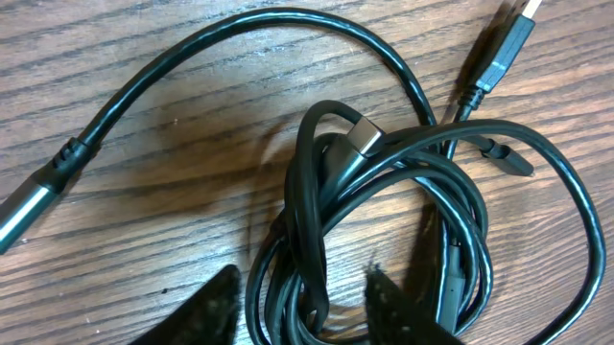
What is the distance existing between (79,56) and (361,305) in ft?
0.471

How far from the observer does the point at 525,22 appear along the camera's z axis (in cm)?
12.1

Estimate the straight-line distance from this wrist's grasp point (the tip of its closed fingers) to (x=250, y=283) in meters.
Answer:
0.026

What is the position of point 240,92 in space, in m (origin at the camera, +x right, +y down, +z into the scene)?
(-0.024, -0.028, 0.108)

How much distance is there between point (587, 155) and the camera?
158 millimetres

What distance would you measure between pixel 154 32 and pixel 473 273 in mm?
145

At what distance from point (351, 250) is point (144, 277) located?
8.2cm

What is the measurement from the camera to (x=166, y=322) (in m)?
0.061

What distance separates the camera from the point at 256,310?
0.114 metres

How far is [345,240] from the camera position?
0.133 metres

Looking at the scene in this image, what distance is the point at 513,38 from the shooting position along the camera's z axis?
0.121 m

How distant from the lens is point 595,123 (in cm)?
15.5

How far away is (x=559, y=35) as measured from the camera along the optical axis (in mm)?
137

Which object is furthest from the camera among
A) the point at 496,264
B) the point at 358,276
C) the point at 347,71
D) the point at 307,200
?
the point at 496,264

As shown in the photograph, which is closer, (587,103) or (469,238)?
(469,238)

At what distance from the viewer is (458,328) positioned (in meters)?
0.139

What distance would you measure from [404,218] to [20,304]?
0.147 meters

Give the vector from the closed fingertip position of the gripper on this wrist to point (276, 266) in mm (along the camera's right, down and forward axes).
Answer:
(-10, -1, 13)

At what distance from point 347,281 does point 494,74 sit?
0.344 ft

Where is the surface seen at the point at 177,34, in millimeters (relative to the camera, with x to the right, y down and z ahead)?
(-42, -45, 99)

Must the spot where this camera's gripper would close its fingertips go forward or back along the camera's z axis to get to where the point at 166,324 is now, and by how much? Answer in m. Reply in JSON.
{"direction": "back", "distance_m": 0.036}

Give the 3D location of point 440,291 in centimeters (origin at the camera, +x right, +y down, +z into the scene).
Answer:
(5.4, 4.9, 12.7)

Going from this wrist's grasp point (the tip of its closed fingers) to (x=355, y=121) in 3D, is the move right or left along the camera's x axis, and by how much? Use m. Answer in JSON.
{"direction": "right", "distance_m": 0.018}

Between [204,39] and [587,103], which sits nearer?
[204,39]

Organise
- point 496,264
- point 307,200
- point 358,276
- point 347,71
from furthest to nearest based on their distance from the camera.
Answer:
point 496,264
point 358,276
point 347,71
point 307,200

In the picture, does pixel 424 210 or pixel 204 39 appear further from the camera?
pixel 424 210
